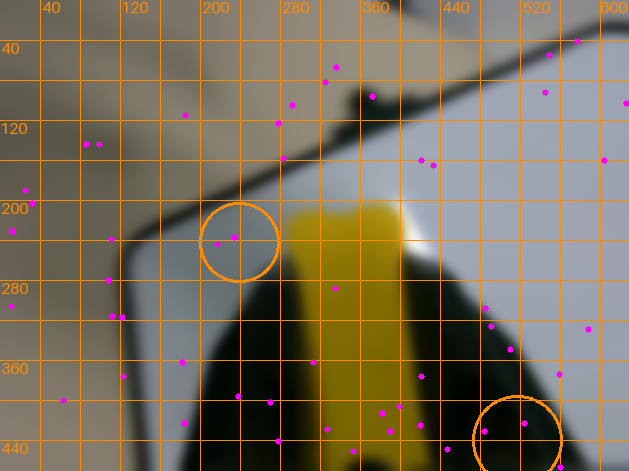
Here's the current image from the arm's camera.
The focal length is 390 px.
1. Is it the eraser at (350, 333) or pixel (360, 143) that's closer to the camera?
eraser at (350, 333)
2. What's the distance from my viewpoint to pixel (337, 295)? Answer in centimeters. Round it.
9
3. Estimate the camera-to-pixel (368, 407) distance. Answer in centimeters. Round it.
8
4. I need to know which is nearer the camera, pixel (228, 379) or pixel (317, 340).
pixel (228, 379)
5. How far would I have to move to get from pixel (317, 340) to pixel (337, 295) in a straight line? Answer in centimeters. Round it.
1
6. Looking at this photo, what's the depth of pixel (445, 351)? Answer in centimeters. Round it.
7
